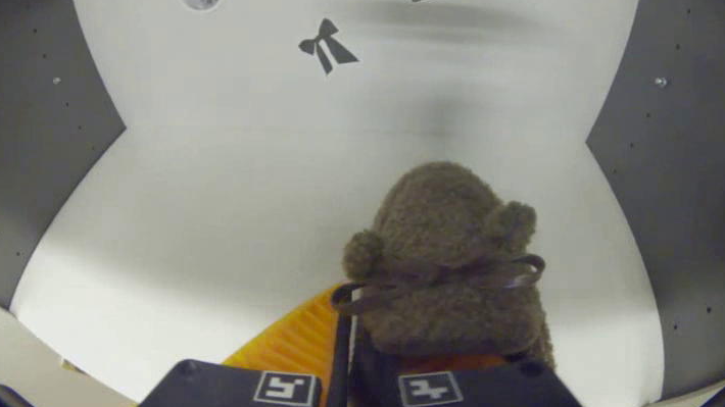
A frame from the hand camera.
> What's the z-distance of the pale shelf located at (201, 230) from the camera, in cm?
22.6 centimeters.
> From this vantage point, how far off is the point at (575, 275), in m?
0.185 meters.
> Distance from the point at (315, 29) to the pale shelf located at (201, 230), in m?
0.191 meters.
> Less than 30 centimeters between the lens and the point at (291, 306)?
Yes.
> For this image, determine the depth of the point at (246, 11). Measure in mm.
193 millimeters.
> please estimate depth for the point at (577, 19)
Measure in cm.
16.7 centimeters.
